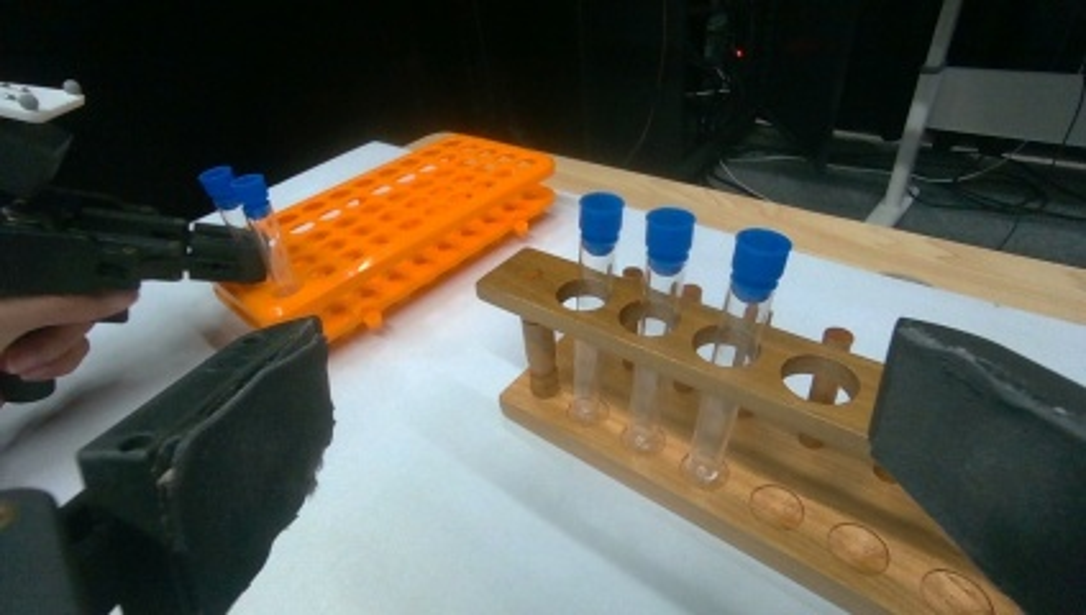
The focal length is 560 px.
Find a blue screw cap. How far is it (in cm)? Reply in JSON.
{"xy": [600, 203], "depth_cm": 19.9}
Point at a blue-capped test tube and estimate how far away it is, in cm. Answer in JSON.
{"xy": [764, 247], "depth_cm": 16.5}
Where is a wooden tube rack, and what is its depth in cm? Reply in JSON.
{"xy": [805, 506], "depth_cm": 21.5}
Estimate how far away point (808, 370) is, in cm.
18.5
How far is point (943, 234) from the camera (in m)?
1.437
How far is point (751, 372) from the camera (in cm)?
17.9
